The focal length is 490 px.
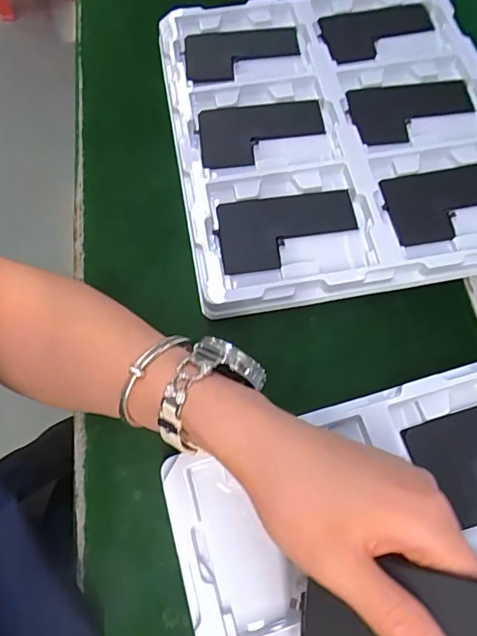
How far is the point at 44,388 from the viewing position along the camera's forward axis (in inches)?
12.70

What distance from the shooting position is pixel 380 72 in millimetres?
437

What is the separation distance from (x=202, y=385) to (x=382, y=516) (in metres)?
0.103

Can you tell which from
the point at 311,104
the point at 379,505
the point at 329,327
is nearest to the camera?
the point at 379,505

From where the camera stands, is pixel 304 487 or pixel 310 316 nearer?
pixel 304 487

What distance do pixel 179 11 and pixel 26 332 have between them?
350 mm

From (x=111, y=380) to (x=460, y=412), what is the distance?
0.747 ft

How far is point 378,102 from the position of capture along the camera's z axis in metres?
0.426

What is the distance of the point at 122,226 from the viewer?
40.2cm

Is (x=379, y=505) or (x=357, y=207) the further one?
(x=357, y=207)

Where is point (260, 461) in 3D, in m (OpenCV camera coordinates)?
(0.010, 0.066, 0.229)

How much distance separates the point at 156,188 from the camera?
16.39 inches

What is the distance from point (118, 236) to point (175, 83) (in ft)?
0.494

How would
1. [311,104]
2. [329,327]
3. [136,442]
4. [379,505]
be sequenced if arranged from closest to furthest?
[379,505]
[136,442]
[329,327]
[311,104]

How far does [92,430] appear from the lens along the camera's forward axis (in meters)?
0.337

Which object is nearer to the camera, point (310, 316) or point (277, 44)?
point (310, 316)

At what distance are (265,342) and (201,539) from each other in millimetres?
137

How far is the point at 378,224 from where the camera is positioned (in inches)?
14.76

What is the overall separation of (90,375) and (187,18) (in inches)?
14.22

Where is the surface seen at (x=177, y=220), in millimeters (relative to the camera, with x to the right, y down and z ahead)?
(-49, -79, 402)

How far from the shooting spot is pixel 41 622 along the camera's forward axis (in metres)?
0.259

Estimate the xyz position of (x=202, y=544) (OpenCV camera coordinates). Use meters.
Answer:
(-0.022, 0.136, 0.300)

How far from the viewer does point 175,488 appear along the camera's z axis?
303 mm
